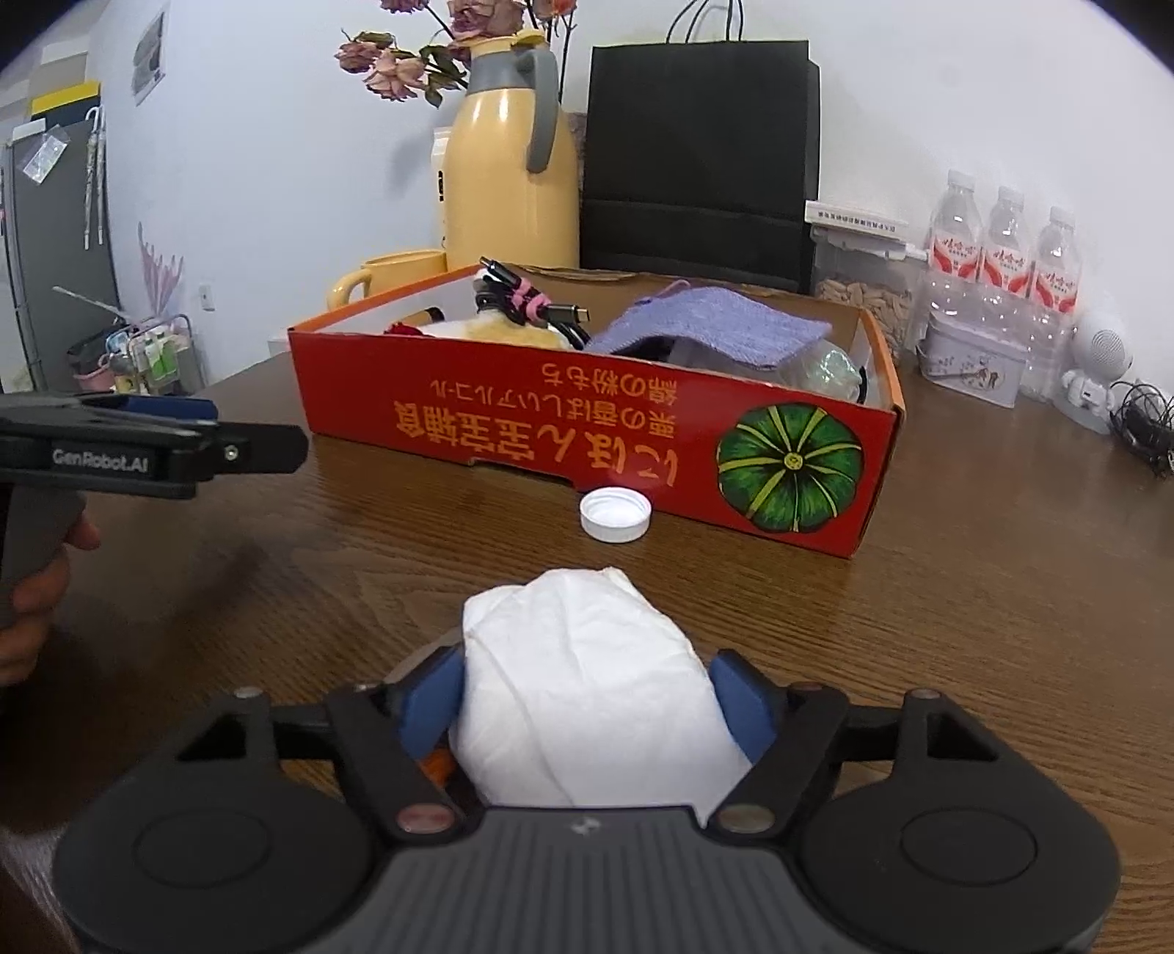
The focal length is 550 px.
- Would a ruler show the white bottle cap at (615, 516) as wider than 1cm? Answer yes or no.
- Yes
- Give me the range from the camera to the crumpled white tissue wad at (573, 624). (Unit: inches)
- 5.9in
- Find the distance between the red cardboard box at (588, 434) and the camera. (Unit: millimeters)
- 236mm
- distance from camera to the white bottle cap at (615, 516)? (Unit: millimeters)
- 228mm
